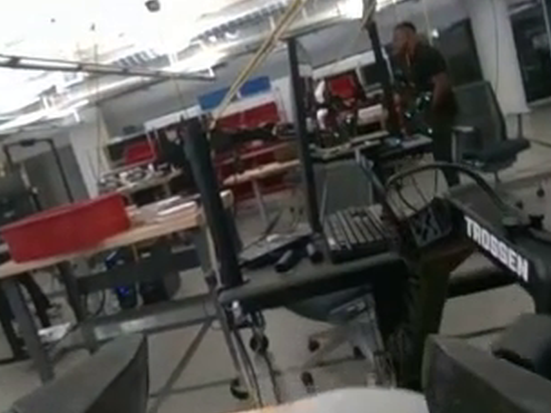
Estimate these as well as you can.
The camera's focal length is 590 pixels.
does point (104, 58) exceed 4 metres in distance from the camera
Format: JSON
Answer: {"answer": true}
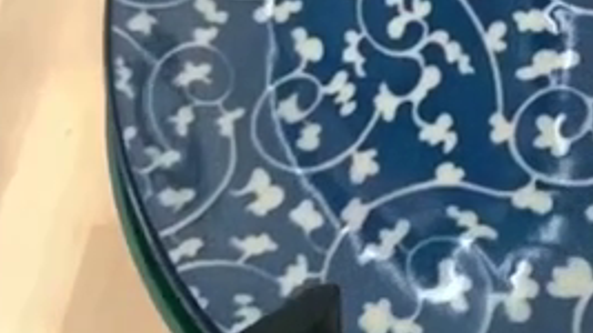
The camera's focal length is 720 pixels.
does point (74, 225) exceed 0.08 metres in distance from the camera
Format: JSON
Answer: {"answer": true}
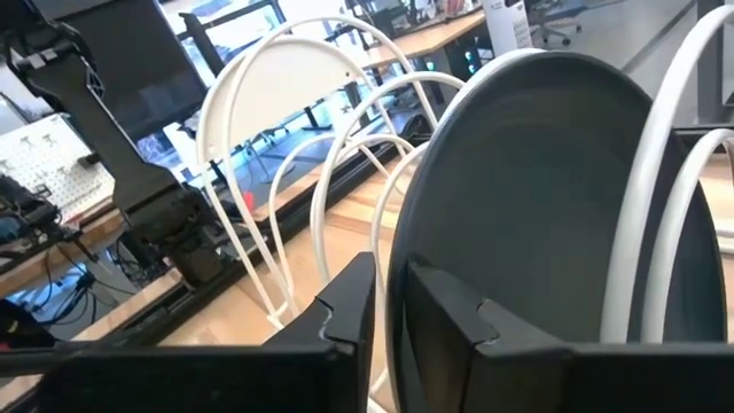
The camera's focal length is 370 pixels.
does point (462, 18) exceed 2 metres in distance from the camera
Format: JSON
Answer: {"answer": true}
